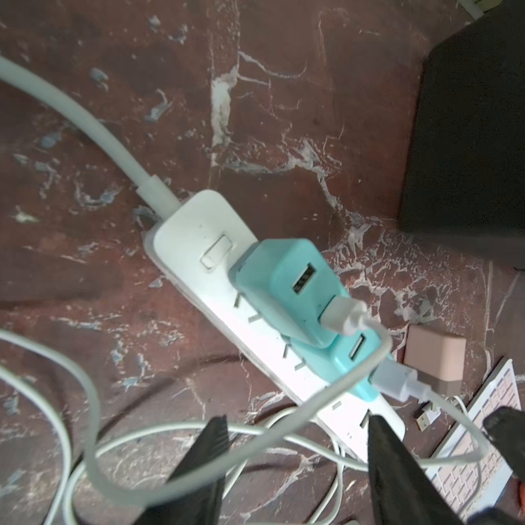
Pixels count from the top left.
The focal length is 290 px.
To aim at the white power strip, where should the TCP go, across and up or down? 1.8 in to the left, 1.4 in up
Please estimate how far the pink adapter lies ahead of the gripper tips along its pointing axis. 4.4 in
From the wrist camera, does the loose USB plug show up left or right of the gripper? Right
The pink adapter is on the left or the right of the end effector? Right
